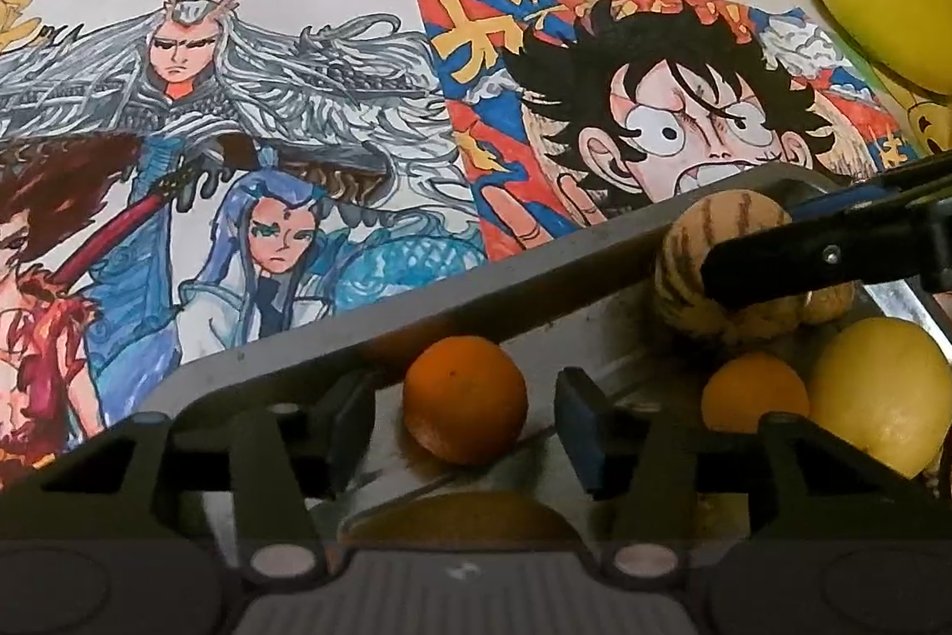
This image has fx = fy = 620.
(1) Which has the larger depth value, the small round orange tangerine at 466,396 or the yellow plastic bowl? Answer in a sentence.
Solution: It would be the yellow plastic bowl.
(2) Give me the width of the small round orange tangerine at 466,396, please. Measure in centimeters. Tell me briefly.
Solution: Approximately 3.2 centimeters.
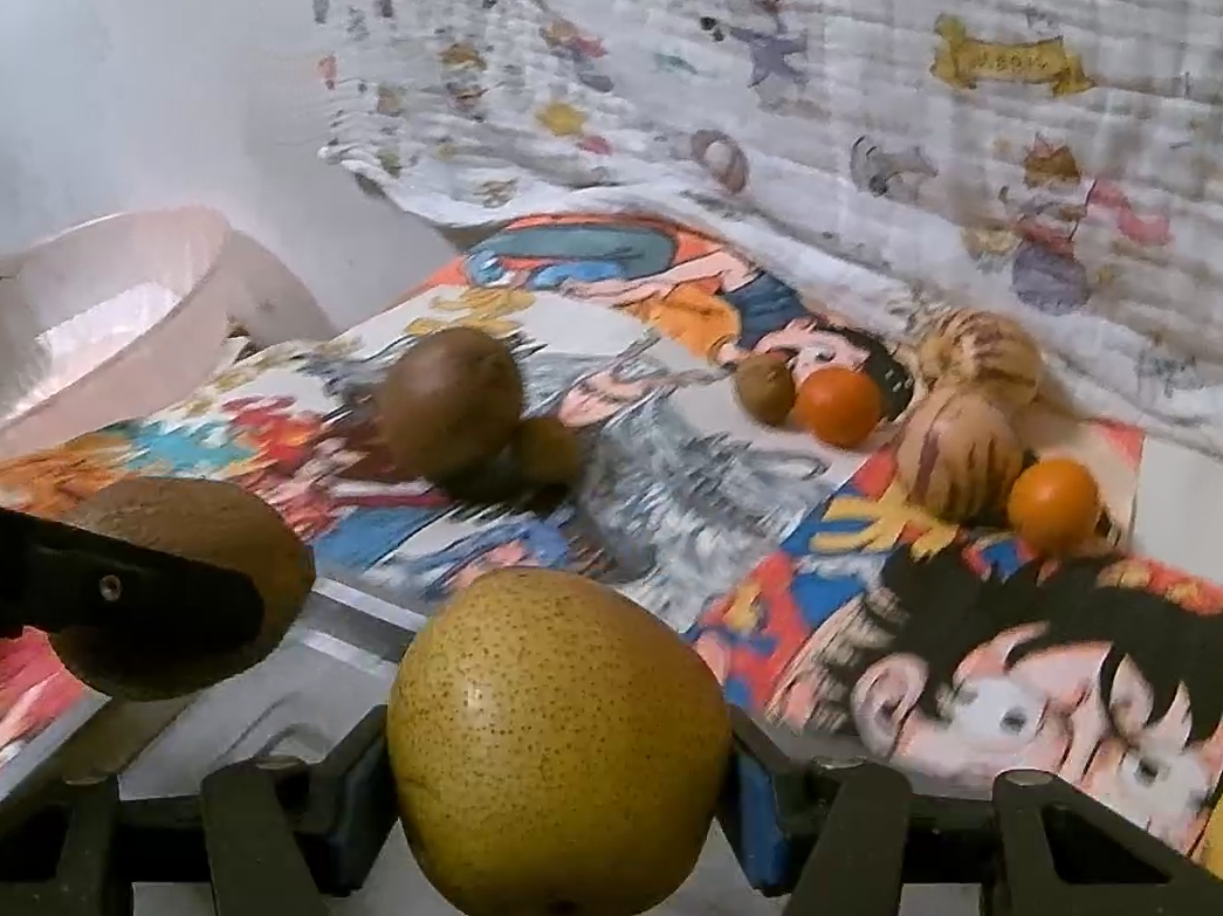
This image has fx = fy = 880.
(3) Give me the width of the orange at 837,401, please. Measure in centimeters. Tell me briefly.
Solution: Approximately 3.5 centimeters.
